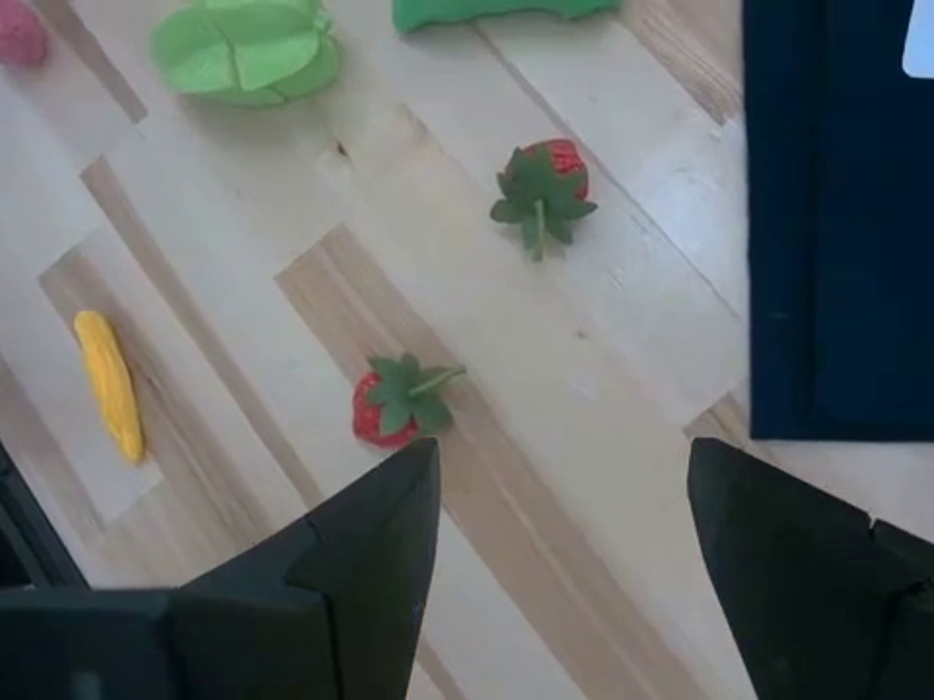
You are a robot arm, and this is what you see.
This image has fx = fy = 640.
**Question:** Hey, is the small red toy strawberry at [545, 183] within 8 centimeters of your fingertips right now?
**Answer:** no

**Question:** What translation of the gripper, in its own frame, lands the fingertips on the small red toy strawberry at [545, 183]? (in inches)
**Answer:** right by 0.1 inches, up by 1.3 inches, forward by 5.4 inches

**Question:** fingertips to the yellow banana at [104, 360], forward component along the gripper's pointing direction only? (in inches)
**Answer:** approximately 5.9 inches

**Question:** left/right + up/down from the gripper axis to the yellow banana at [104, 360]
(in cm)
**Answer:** left by 17.9 centimeters, down by 3.9 centimeters

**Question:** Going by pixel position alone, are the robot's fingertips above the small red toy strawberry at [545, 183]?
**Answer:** no

